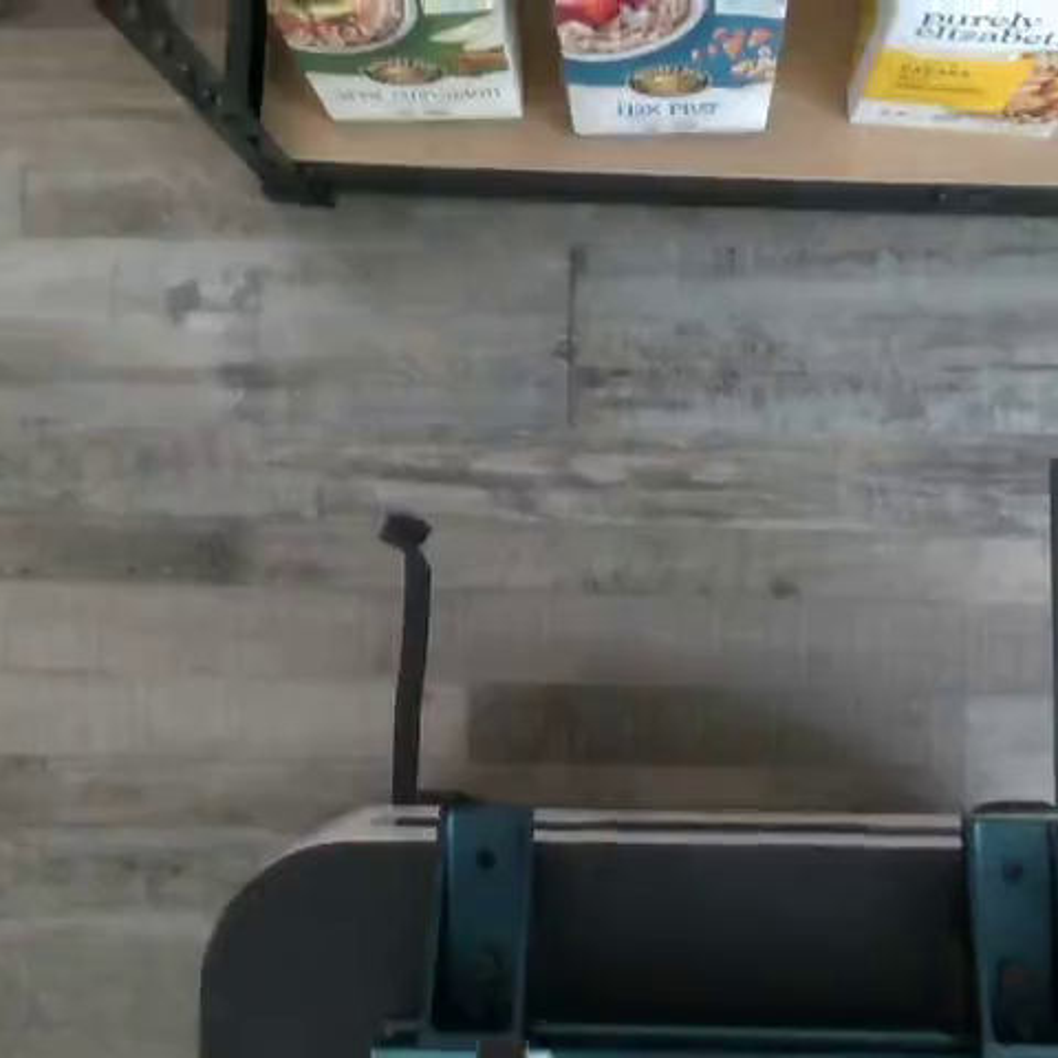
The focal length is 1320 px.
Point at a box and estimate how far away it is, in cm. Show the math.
Position in the image: (653, 67)
Edges: (563, 67), (776, 67)
Apparent span = 776 - 563 = 213 px
Actual span ≈ 12.5 cm
Distance = focal length × actual span / apparent span = 1320 × 12.5 / 213 = 77.5 cm
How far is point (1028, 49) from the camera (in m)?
0.743
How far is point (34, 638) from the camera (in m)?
0.965
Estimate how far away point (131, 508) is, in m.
0.966
